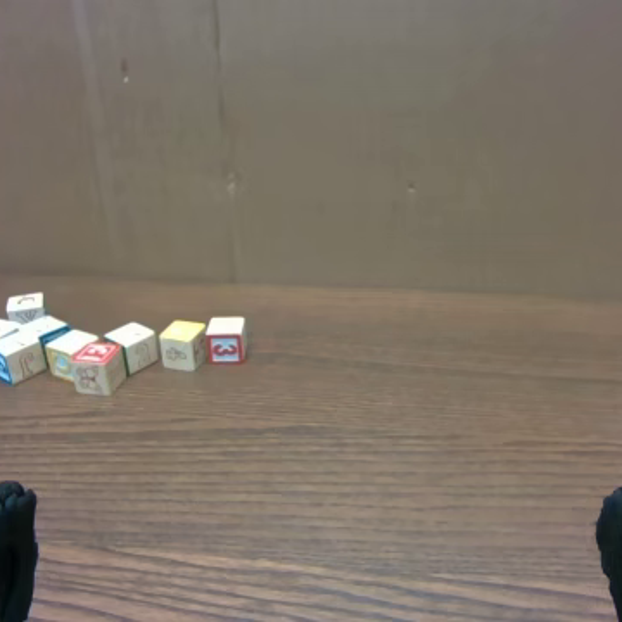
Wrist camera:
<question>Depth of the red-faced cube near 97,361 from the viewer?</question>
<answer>About 430 mm.</answer>
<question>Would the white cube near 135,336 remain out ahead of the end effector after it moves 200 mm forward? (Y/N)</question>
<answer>Y.</answer>
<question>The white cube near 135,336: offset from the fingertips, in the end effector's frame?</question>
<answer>167 mm to the left, then 144 mm down, then 344 mm forward.</answer>
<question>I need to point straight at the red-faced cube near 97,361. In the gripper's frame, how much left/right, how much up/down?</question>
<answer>182 mm to the left, then 145 mm down.</answer>
